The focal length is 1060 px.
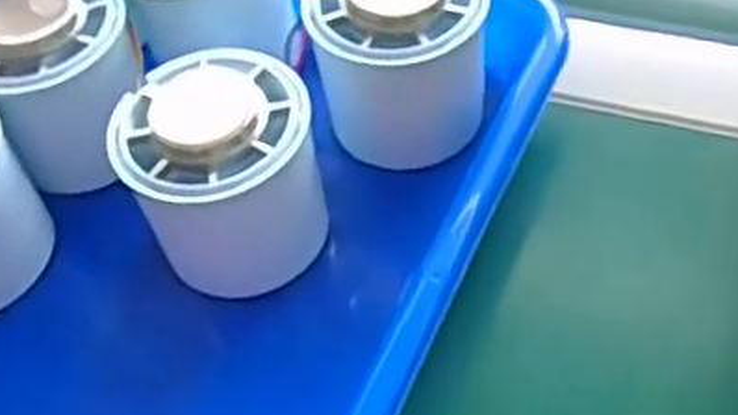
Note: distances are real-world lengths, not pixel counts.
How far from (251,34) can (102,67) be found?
49 mm

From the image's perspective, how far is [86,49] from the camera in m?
0.32

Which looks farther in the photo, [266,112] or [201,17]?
[201,17]

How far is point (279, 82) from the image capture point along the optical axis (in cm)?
30.2

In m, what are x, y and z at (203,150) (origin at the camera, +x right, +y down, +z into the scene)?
(-0.044, -0.015, 0.286)

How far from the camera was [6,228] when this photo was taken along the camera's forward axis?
31.8 centimetres

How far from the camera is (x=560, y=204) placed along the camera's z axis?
34.8 cm

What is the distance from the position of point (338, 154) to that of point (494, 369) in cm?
8.8

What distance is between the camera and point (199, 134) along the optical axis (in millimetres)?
289

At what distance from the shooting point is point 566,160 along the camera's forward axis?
353mm

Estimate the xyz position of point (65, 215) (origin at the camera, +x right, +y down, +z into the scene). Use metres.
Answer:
(-0.097, 0.003, 0.347)

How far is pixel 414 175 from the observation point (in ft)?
1.15

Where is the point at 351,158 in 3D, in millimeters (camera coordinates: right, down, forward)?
(-6, -16, 351)

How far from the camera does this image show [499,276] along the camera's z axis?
0.34 m

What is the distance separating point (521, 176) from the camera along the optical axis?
1.166 ft

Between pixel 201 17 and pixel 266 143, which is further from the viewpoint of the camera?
pixel 201 17

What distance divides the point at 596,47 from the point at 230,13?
470 millimetres

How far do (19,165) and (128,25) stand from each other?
55mm

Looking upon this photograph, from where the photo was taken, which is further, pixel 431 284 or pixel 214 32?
pixel 214 32

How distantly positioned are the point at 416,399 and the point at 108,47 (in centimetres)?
14.1

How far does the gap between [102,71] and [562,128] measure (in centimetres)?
15.0
